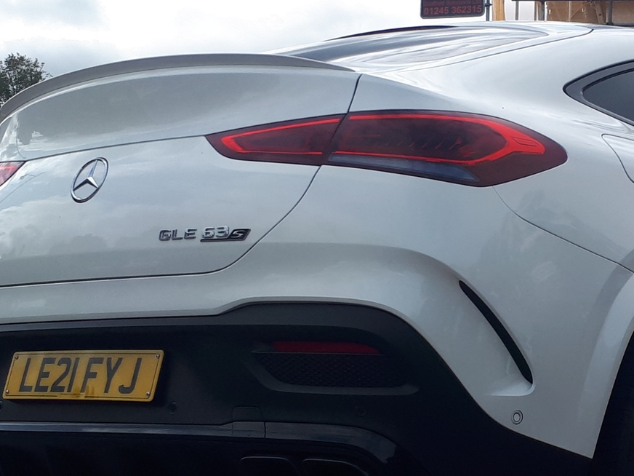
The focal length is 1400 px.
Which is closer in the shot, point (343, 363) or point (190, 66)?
point (343, 363)

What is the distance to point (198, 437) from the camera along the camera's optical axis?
3.07 m

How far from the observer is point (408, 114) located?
315 cm

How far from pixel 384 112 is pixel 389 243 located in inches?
14.0

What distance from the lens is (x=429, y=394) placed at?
290 centimetres

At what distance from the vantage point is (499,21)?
419 cm

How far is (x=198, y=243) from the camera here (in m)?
3.22

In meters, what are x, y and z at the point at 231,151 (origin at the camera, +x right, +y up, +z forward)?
(-0.19, 0.20, 3.31)

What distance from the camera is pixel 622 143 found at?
3479mm

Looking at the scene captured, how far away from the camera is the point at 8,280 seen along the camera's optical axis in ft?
11.8

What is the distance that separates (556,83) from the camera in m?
3.55

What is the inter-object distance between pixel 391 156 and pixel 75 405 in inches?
36.9

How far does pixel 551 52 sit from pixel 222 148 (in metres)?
0.95

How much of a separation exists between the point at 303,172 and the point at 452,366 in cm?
57

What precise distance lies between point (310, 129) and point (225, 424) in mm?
690

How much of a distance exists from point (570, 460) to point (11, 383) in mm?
1356

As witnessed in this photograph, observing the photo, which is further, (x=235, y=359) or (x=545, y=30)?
(x=545, y=30)

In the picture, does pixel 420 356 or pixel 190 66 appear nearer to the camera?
pixel 420 356

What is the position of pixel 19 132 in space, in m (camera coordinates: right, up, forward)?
(-0.79, 0.29, 3.94)

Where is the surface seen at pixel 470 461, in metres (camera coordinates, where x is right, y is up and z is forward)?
(0.32, -0.47, 2.94)

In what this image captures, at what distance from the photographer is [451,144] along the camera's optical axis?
122 inches
